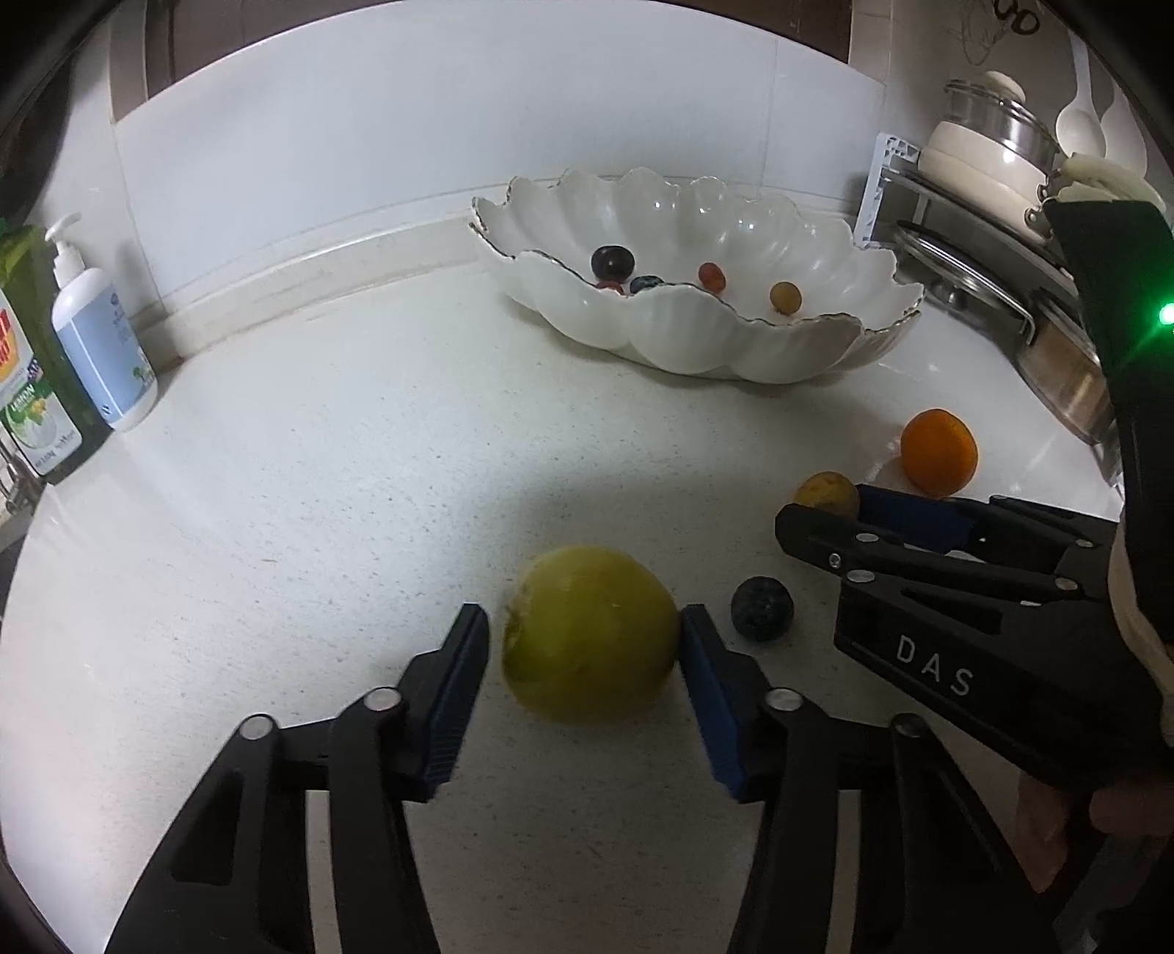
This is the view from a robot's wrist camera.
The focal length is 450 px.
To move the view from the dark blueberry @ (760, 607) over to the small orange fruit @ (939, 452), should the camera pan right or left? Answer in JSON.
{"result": "right"}
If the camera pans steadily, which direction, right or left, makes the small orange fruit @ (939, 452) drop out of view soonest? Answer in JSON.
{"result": "left"}
